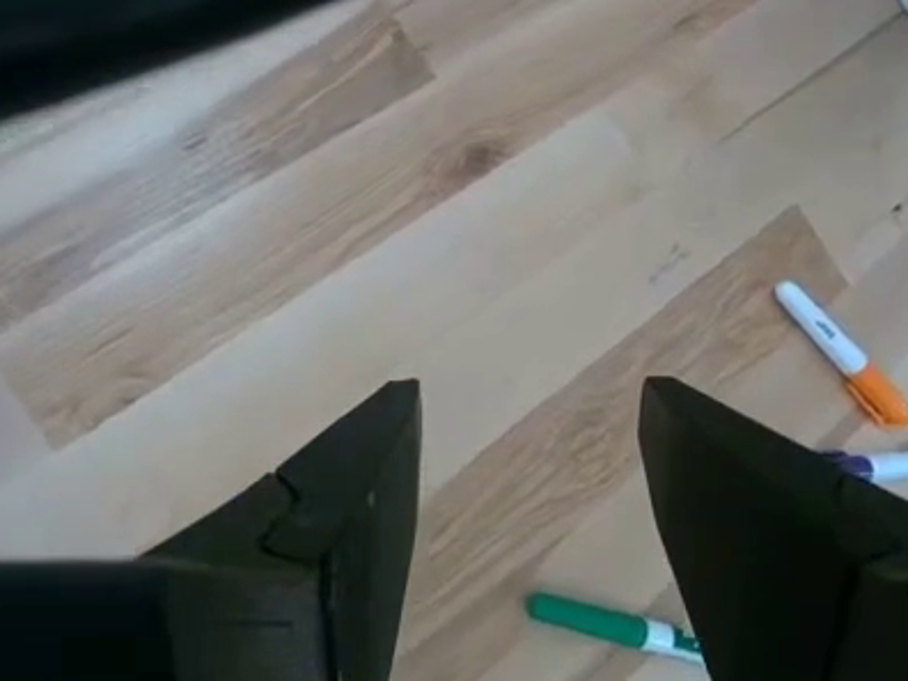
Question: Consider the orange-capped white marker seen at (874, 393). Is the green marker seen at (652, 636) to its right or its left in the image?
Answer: Left.

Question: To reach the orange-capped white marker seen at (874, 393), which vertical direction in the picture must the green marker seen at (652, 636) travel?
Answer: Up.

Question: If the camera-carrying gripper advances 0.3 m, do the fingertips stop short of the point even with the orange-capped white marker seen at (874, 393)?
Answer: No.

